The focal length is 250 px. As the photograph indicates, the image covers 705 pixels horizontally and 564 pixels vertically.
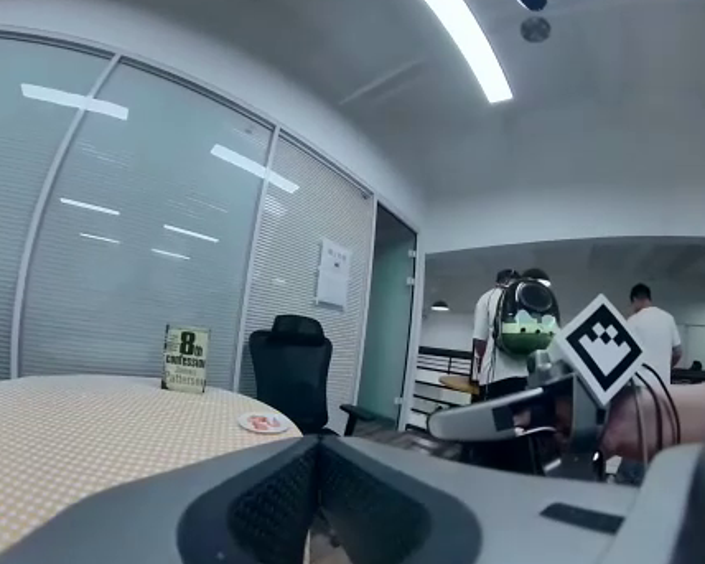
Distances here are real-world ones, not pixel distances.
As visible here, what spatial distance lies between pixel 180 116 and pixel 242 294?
106.8cm

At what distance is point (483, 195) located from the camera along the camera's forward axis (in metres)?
2.761

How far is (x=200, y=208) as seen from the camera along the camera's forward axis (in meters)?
1.137

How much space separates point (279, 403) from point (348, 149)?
2.059 m

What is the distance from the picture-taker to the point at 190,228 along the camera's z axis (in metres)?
1.089

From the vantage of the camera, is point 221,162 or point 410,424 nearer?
point 221,162

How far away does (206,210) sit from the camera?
3.814ft

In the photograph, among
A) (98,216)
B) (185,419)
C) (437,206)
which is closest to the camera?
(185,419)

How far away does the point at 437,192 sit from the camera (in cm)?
309.9

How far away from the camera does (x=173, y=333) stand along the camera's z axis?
29.62 inches

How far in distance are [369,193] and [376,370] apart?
1894 mm

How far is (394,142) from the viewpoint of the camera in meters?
2.691

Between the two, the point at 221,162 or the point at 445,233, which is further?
the point at 445,233

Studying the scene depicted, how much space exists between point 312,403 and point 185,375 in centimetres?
77.7

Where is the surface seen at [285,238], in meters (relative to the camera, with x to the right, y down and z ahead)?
(-0.415, -0.284, 1.544)

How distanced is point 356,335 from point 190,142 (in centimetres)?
175.3

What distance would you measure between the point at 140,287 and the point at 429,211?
3.061 m

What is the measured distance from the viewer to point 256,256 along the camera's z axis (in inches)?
54.06

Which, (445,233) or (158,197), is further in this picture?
(445,233)

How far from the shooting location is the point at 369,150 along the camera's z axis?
92.26 inches

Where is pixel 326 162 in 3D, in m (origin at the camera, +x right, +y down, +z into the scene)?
(-0.176, -0.932, 1.877)

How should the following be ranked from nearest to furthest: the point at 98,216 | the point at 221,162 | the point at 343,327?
the point at 98,216 → the point at 221,162 → the point at 343,327

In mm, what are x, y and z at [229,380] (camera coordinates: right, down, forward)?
(-660, 528, 1173)
